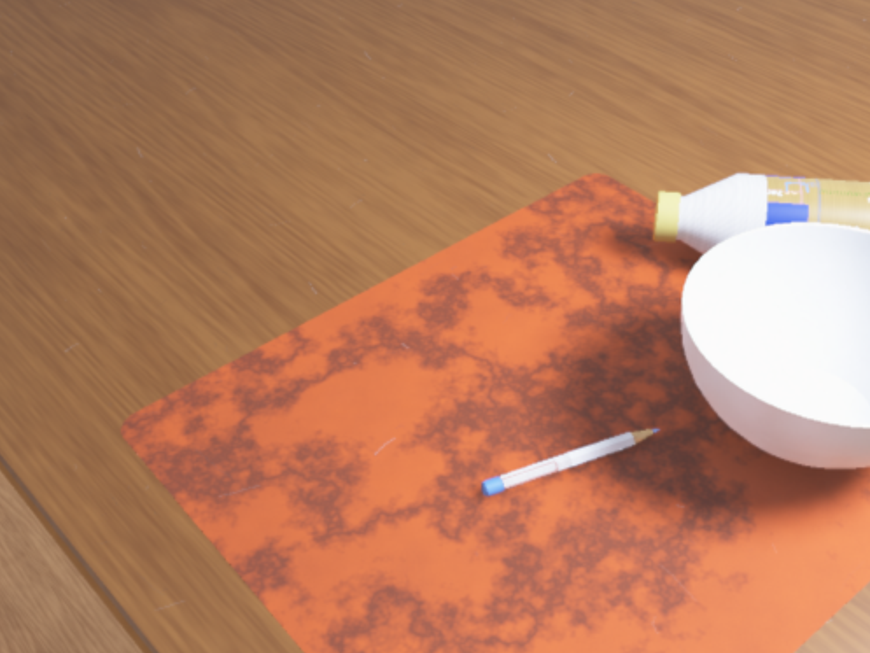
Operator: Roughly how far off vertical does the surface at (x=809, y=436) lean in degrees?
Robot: 9
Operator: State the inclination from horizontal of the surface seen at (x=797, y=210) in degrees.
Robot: 37
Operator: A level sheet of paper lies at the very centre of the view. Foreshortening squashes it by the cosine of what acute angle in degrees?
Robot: 49
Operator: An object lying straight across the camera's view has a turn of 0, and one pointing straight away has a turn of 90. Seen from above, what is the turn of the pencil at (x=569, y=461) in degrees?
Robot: 22
